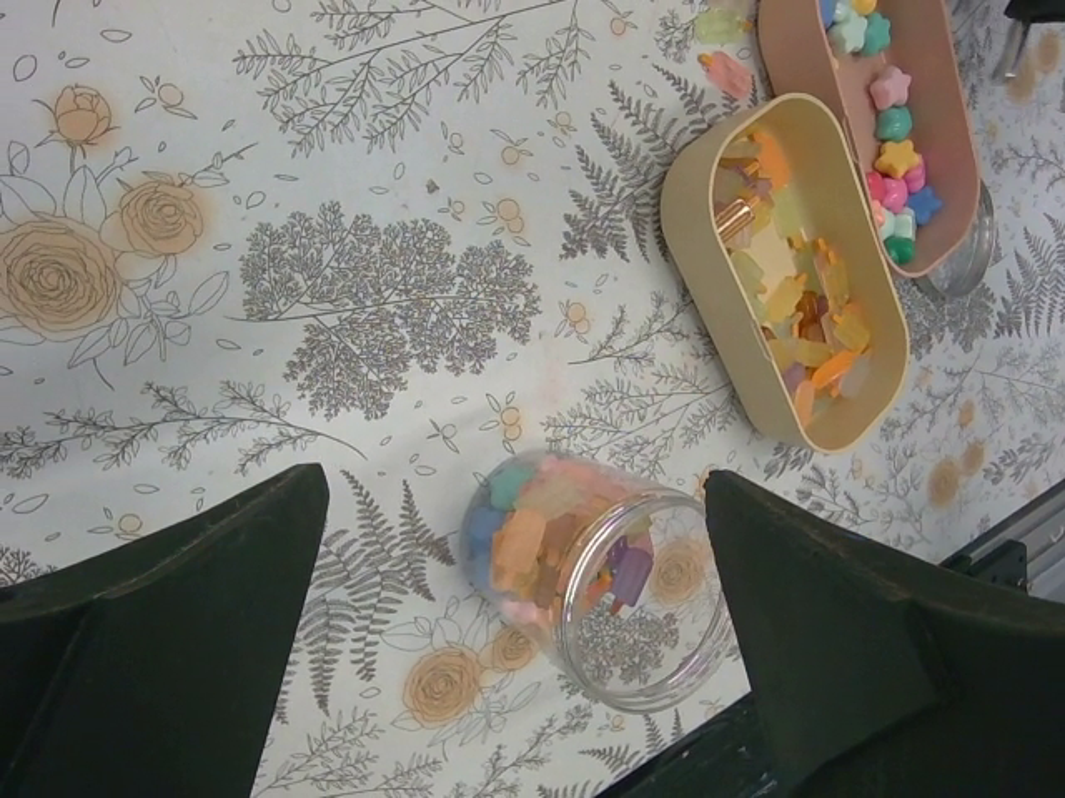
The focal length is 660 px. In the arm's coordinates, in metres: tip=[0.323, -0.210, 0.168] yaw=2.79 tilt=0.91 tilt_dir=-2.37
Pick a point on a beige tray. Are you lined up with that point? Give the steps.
Beige tray: pixel (807, 132)
Where the gripper would land if lowered straight down: (347, 419)
Gap right in the image: about 0.230 m
Gap up in the image: about 0.144 m
Image right, in the arm's axes = (cos(yaw), sin(yaw)) = (cos(2.79), sin(2.79)) = (-0.939, 0.344)
Image up, in the arm's axes = (-sin(yaw), cos(yaw)) = (-0.344, -0.939)
Move = gap right * image right + gap up * image up = 0.230 * (-0.939, 0.344) + 0.144 * (-0.344, -0.939) = (-0.266, -0.056) m
New position = tip + move = (0.323, -0.210) + (-0.266, -0.056) = (0.057, -0.266) m
Length of the move = sqrt((-0.266)^2 + (-0.056)^2) = 0.272 m
Lined up (within 0.02 m)? 0.272 >= 0.02, so no
